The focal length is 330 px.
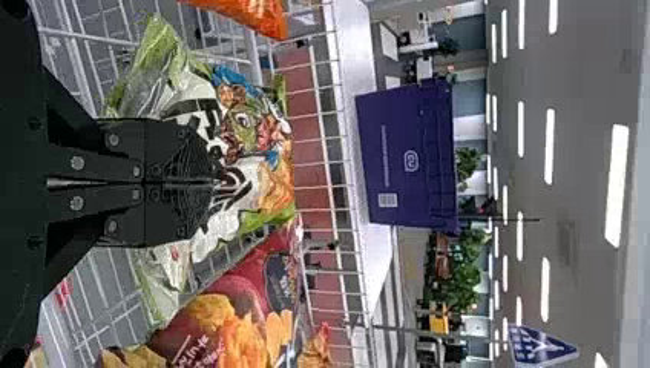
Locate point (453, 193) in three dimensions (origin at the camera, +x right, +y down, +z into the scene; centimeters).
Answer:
(43.8, 3.9, 113.6)

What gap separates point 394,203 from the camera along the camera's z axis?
4.065 feet

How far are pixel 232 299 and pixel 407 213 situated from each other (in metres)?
1.047

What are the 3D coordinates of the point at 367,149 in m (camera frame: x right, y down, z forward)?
(0.155, -0.122, 1.228)

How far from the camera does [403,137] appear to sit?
45.58 inches

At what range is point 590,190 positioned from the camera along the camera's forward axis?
4165 millimetres

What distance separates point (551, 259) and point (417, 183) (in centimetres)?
593.4

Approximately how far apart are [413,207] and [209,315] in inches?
41.77

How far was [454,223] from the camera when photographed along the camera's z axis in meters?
1.139

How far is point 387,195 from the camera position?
4.086 feet

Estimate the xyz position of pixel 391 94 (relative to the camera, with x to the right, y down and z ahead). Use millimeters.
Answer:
(227, -302, 1132)

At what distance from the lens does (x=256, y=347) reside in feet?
0.822

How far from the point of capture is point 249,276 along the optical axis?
0.280m

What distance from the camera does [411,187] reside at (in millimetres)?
1197

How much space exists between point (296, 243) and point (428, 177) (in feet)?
2.868

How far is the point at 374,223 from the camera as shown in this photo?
129.9 centimetres
